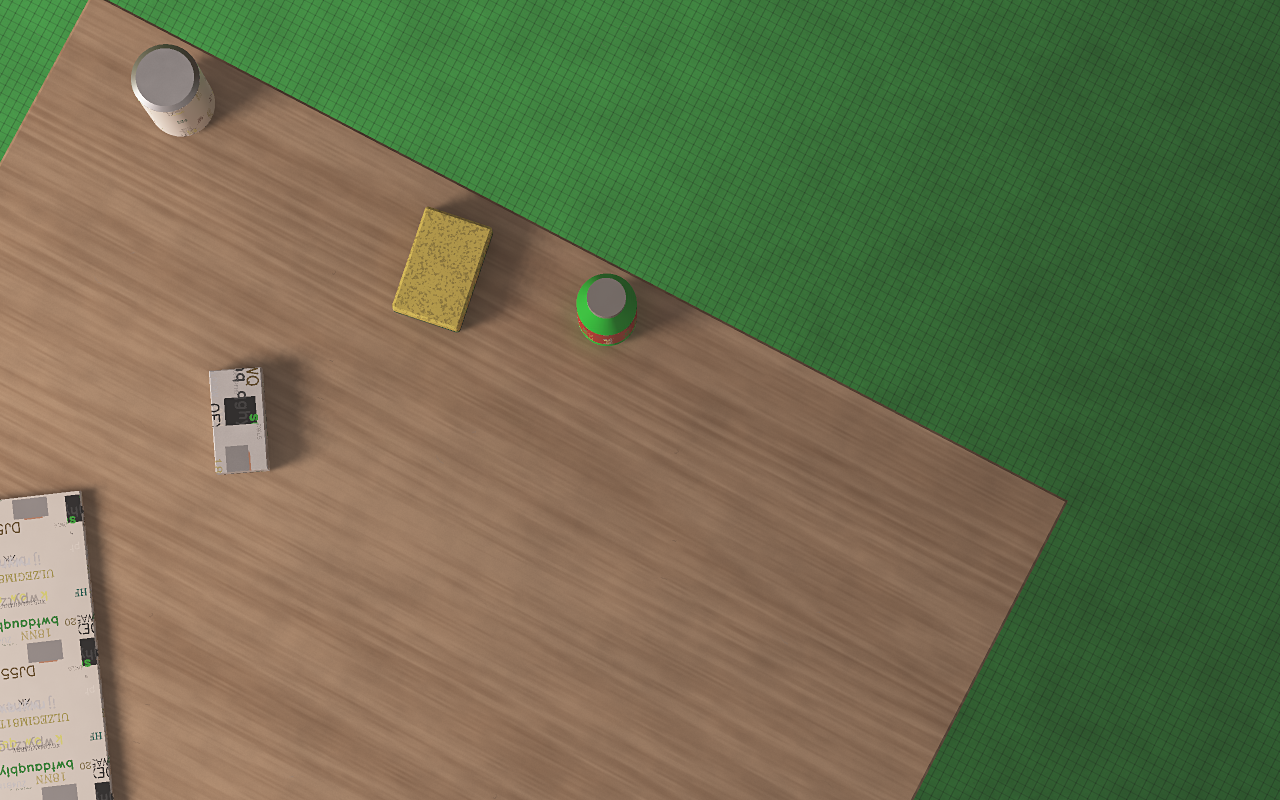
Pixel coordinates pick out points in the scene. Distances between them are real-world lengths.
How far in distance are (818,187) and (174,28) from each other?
64.1 centimetres

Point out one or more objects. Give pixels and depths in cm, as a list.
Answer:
- can (173, 90): 342.1 cm
- box (239, 420): 351.2 cm

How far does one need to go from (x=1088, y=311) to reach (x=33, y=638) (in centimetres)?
122.5

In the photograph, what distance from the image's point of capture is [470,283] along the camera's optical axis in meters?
3.52

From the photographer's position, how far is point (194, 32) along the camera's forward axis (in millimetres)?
4306

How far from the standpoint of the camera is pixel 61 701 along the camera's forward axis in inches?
137.93

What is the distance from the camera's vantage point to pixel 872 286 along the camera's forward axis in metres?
4.28

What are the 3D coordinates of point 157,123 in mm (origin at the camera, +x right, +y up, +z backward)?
(-380, 218, -3512)

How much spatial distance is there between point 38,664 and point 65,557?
0.284 ft

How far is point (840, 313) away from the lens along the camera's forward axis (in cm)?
428.2

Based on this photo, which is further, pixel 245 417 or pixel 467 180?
pixel 467 180

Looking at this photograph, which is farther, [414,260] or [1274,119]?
[1274,119]

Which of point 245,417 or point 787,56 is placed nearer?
point 245,417

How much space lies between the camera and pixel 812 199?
14.081ft

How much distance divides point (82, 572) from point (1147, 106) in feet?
4.23

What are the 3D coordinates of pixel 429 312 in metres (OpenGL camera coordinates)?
(-0.166, 0.069, -3.516)

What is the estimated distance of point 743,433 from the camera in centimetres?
353.2

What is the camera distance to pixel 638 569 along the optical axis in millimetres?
3523
